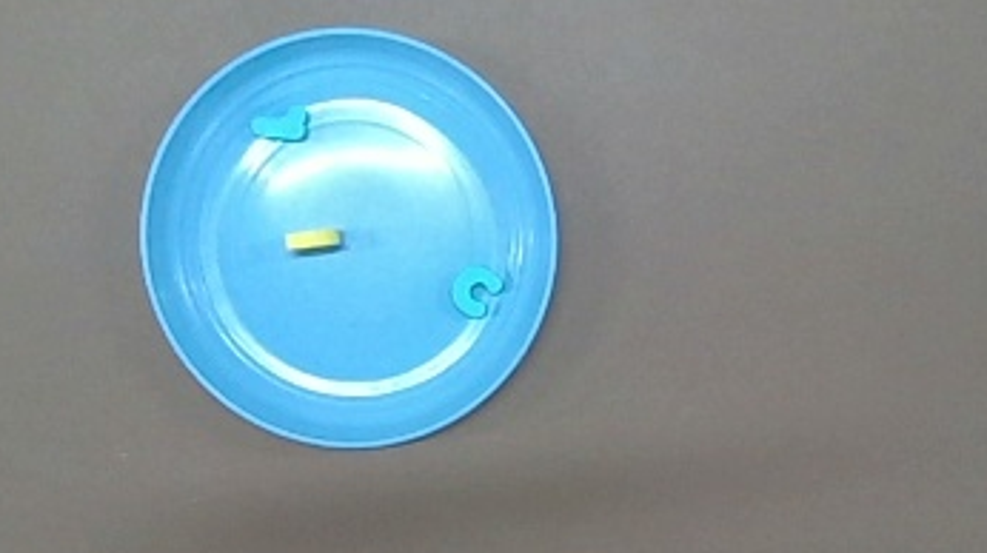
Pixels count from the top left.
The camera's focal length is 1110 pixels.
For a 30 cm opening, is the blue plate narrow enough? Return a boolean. True
